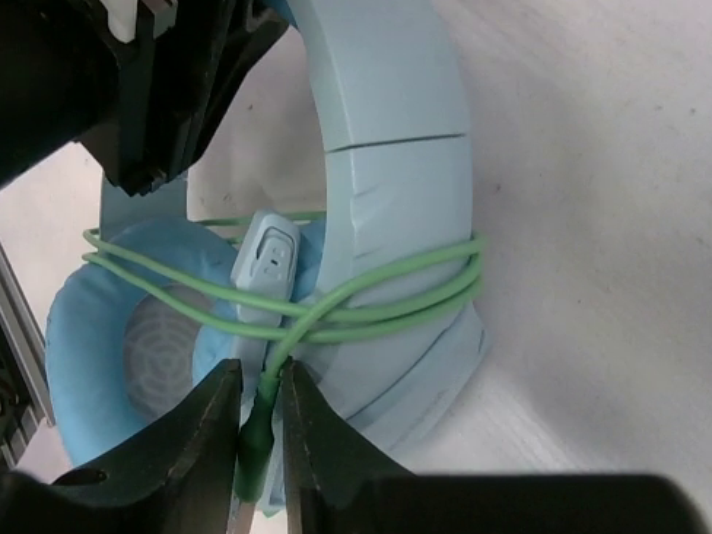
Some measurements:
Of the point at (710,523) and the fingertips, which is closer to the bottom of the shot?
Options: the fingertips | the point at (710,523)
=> the point at (710,523)
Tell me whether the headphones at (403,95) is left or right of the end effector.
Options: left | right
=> right
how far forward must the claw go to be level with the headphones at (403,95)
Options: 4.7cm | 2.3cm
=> 4.7cm
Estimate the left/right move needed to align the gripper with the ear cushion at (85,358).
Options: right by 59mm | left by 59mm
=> left by 59mm
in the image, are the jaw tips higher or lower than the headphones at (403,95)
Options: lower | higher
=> lower
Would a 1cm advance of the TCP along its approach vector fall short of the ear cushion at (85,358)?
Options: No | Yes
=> Yes
